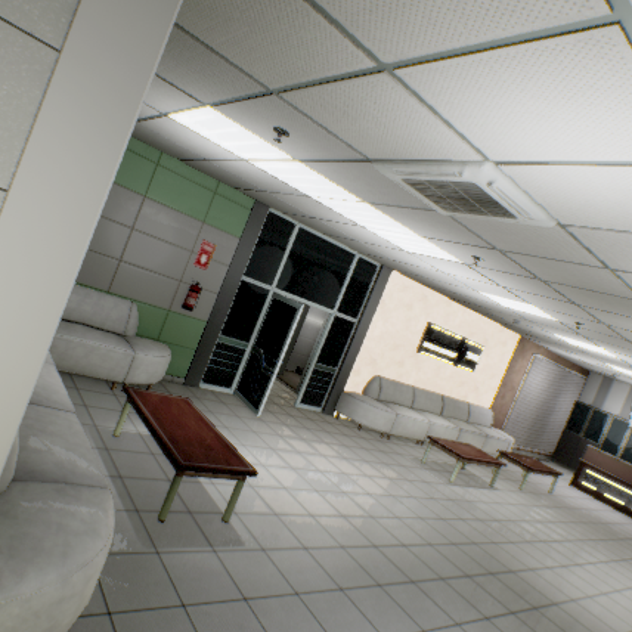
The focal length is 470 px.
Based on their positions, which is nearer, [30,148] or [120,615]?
[30,148]

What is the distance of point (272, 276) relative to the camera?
8313 millimetres

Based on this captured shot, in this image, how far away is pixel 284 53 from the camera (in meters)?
2.43

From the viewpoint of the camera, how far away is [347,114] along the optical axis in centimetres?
292

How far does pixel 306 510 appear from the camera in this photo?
520cm

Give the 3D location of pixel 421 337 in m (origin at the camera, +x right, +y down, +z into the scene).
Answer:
(2.36, 0.46, 11.21)

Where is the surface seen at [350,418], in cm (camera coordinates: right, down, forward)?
(65, 205, 980)

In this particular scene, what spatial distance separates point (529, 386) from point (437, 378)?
4222mm

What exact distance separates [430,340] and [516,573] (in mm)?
5885

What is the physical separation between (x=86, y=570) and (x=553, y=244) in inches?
158

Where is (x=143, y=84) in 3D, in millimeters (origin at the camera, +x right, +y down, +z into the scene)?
(-612, -821, 1582)

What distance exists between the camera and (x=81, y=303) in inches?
242

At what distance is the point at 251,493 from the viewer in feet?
16.4

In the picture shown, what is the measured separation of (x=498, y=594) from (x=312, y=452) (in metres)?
2.85

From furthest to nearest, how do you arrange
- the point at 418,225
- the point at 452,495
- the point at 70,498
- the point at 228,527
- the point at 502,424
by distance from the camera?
1. the point at 502,424
2. the point at 452,495
3. the point at 418,225
4. the point at 228,527
5. the point at 70,498

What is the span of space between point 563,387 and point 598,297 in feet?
39.0

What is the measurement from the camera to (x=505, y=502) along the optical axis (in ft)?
29.8

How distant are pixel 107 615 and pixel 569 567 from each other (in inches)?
260

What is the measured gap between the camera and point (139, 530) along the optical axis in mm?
3575

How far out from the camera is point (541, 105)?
2122mm

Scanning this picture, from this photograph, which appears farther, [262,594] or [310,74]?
[262,594]

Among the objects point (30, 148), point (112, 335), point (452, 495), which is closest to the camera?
point (30, 148)
